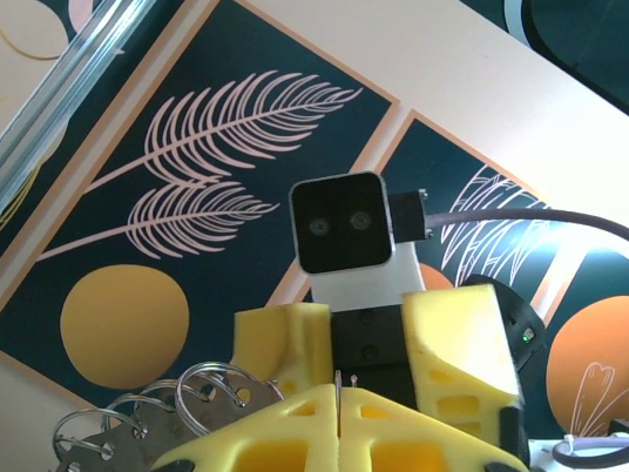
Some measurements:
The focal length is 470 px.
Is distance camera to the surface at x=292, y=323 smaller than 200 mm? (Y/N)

Y

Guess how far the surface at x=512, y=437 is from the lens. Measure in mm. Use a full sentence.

Measured from the camera, the surface at x=512, y=437 is 122 mm away.

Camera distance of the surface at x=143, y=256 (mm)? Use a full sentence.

The range from the camera to the surface at x=143, y=256 is 678 mm.

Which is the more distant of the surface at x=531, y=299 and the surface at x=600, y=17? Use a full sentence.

Looking at the surface at x=531, y=299 and the surface at x=600, y=17, the one further back is the surface at x=600, y=17.

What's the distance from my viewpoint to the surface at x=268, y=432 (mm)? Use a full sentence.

The distance between the lens and the surface at x=268, y=432 is 72 mm.

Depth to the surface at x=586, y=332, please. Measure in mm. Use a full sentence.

The estimated depth of the surface at x=586, y=332 from the camera is 721 mm.

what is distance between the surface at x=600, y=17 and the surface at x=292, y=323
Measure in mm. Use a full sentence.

As the crow flies, the surface at x=600, y=17 to the surface at x=292, y=323 is 2592 mm.

